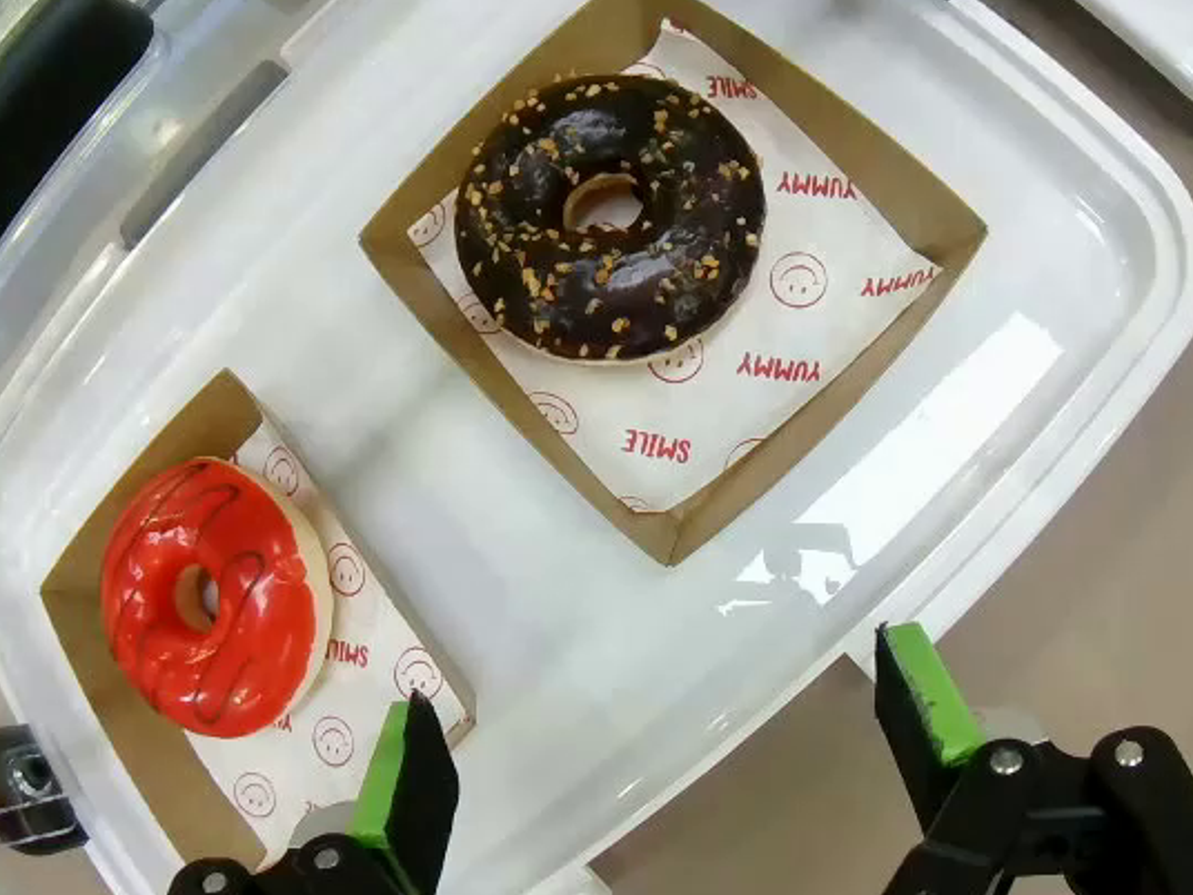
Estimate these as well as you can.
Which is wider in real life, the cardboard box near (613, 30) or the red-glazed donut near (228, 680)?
the cardboard box
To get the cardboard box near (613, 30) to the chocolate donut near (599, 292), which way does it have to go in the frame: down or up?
down
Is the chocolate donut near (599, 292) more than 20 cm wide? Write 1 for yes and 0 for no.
0
